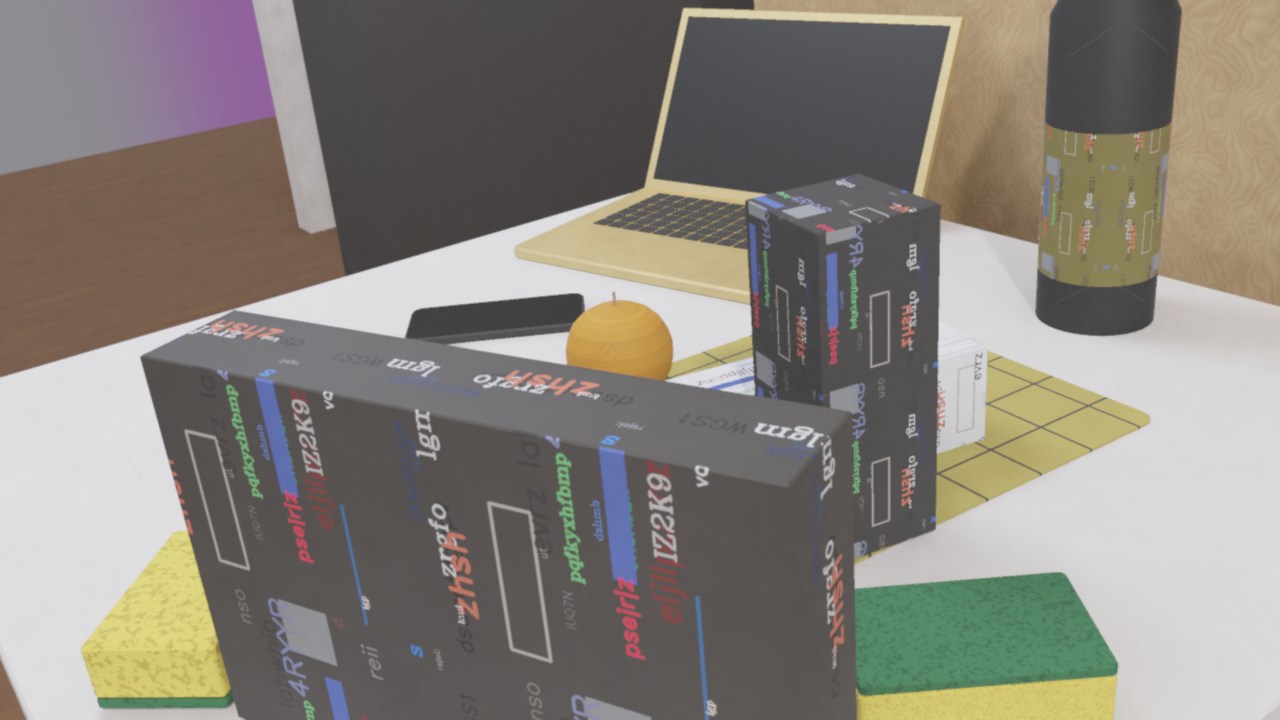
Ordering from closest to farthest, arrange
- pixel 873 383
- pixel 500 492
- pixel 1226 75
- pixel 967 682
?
pixel 500 492 < pixel 967 682 < pixel 873 383 < pixel 1226 75

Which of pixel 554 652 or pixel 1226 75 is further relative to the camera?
pixel 1226 75

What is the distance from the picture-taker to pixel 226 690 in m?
0.616

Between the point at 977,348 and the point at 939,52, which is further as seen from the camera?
the point at 939,52

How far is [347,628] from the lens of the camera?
535 millimetres

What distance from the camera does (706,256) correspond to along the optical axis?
1.137 m

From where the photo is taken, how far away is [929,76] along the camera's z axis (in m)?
1.174

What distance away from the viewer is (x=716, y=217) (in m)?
1.237

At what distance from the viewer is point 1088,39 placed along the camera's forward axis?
2.806 ft

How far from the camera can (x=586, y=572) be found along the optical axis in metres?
0.446

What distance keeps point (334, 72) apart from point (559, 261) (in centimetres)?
95.3

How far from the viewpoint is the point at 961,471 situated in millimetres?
768

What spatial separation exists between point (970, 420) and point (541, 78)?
1.361 m

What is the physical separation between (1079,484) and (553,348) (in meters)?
0.430

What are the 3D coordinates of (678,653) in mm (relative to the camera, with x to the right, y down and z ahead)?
(14, 104, 439)

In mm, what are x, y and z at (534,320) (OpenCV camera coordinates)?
(-89, -33, 1040)

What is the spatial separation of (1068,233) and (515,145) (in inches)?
48.73
